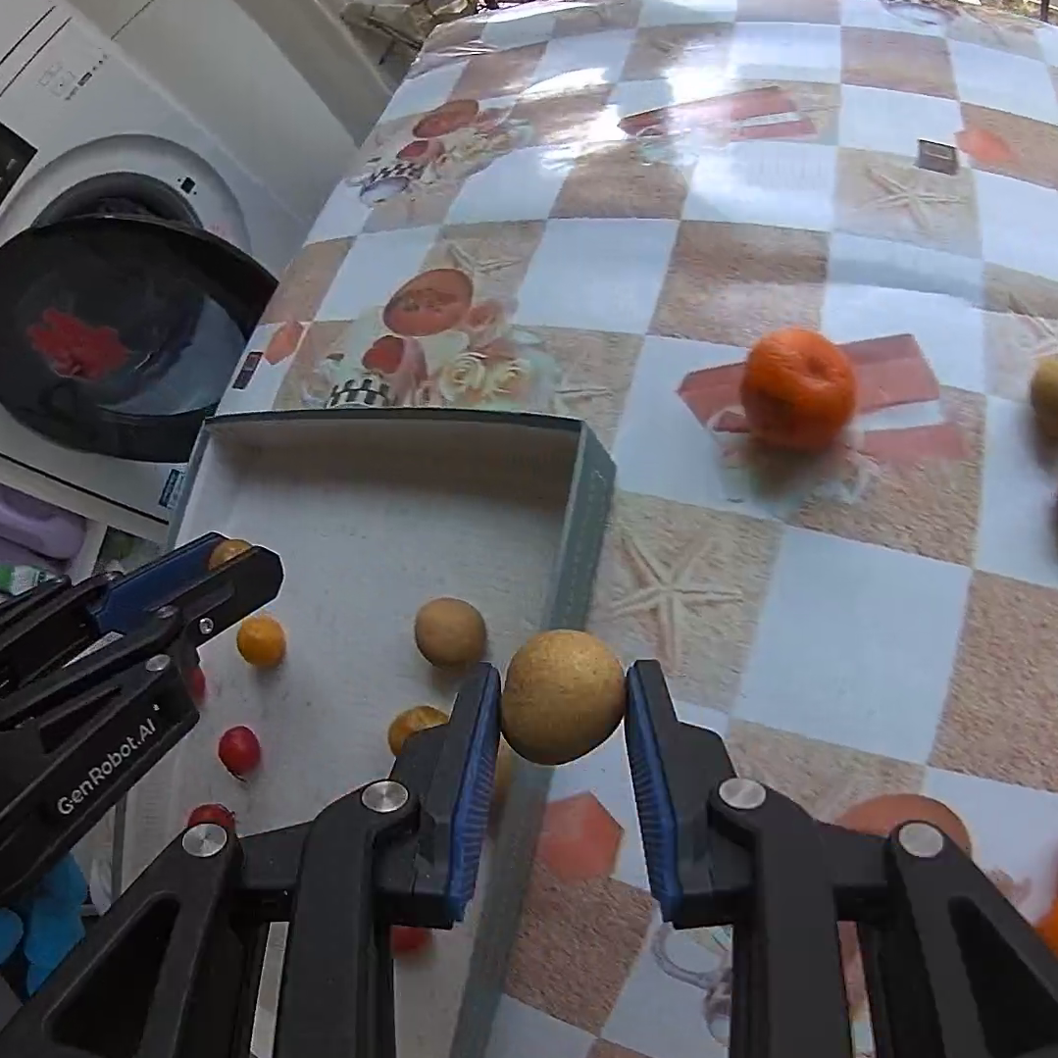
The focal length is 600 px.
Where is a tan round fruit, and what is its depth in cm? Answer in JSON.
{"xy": [565, 699], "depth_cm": 10.7}
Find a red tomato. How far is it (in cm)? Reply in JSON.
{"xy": [238, 743], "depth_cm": 22.1}
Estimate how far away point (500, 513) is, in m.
0.223
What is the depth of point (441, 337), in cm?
26.5
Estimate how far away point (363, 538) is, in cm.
24.3
